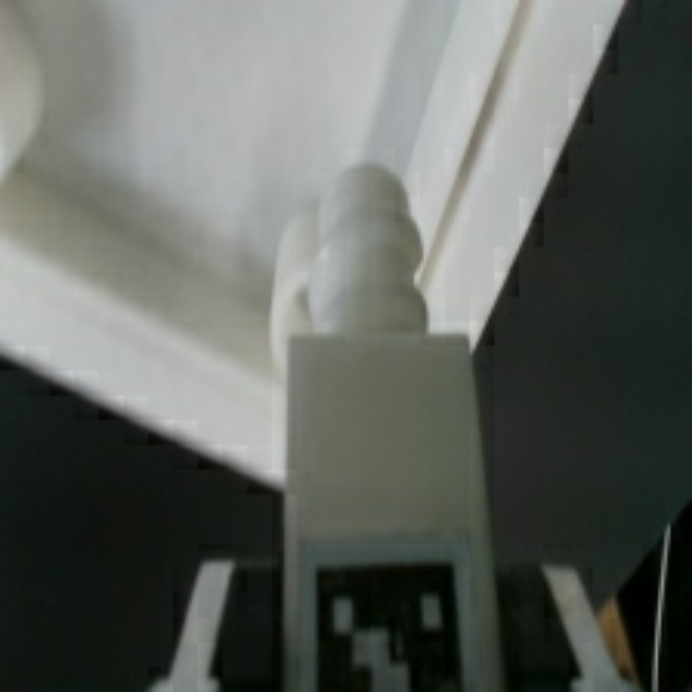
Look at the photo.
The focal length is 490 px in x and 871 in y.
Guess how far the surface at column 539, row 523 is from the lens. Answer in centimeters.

24cm

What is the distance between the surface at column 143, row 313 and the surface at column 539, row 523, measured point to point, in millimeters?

190mm

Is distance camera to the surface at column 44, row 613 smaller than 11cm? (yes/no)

no

